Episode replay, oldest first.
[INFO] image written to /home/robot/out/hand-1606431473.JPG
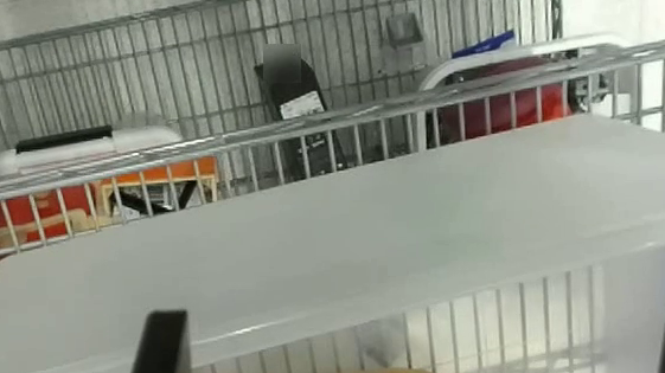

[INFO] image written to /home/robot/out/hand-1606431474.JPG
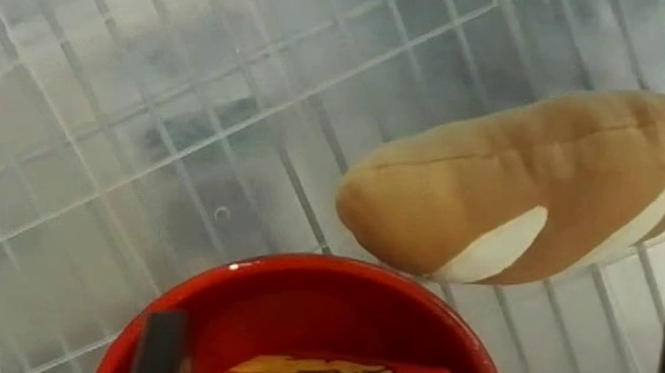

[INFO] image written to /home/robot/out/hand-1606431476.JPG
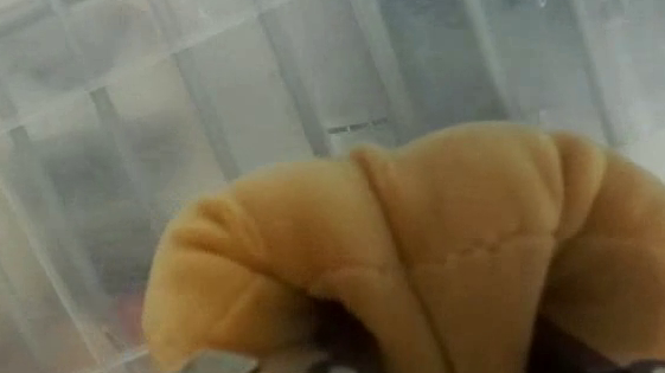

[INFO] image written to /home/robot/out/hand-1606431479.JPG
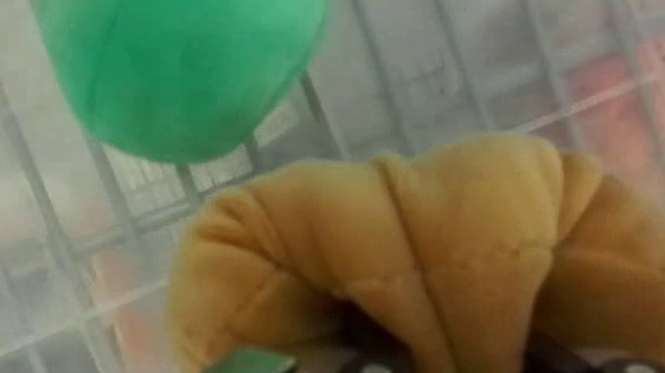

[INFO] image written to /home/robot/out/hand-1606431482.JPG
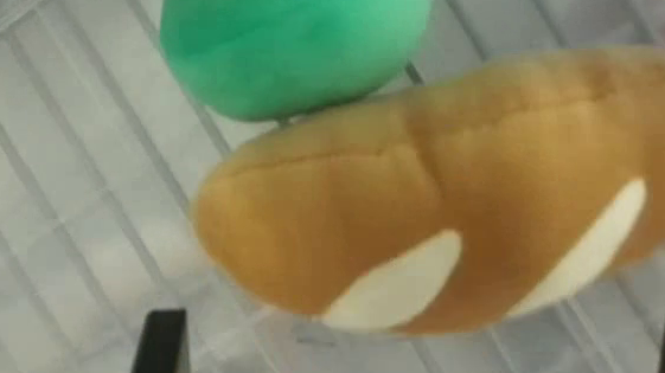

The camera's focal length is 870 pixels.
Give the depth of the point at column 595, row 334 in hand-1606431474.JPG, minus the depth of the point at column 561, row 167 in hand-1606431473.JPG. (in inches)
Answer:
-6.3 in
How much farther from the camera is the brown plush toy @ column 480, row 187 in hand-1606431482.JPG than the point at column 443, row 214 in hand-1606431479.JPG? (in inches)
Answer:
1.9 in
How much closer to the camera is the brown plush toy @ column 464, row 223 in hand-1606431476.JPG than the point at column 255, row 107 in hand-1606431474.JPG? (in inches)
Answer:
8.1 in
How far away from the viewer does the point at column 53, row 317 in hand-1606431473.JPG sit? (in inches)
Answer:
about 18.7 in
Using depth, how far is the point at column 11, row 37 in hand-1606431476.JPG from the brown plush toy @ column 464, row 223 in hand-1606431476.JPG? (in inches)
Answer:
about 4.4 in
